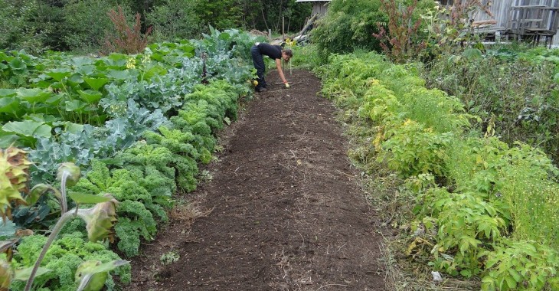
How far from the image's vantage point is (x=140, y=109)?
4.72 meters

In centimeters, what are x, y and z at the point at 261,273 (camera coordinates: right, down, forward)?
(-13, 90, 298)

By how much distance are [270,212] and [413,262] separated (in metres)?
1.26

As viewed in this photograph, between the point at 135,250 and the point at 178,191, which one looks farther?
the point at 178,191

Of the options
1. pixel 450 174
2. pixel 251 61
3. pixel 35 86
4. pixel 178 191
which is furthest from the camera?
pixel 251 61

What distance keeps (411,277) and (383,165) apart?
1789 millimetres

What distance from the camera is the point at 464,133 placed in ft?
15.2

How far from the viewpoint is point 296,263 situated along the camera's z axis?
307 centimetres

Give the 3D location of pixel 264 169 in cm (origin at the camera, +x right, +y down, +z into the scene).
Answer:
(-17, 27, 470)

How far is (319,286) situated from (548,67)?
4.48m

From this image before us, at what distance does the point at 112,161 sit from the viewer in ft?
11.3

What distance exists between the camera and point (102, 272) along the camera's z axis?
1.05m

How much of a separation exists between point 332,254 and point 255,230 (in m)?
0.69

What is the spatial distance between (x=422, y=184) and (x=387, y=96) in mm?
2151

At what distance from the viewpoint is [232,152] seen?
5.53m

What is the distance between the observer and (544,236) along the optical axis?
8.67 feet

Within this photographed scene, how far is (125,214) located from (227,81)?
4376 millimetres

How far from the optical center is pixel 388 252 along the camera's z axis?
3.32 metres

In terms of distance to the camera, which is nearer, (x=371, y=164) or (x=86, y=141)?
(x=86, y=141)

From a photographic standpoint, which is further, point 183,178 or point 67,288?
point 183,178

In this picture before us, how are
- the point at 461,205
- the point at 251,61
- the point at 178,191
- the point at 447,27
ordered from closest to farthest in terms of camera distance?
the point at 461,205
the point at 178,191
the point at 447,27
the point at 251,61

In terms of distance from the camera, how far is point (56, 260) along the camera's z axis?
2355mm

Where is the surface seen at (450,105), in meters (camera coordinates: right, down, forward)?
(1.87, -0.44, 4.61)
